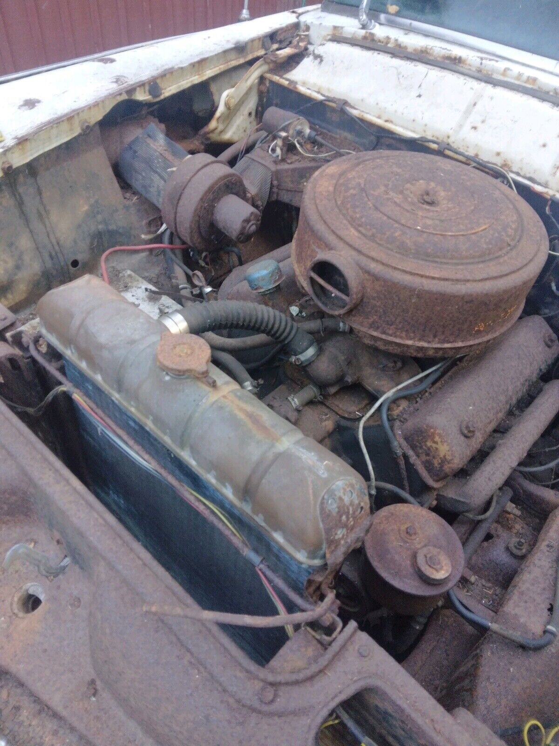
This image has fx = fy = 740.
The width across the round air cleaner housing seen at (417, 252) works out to 13.3 in.
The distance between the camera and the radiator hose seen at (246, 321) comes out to 42.8 in.
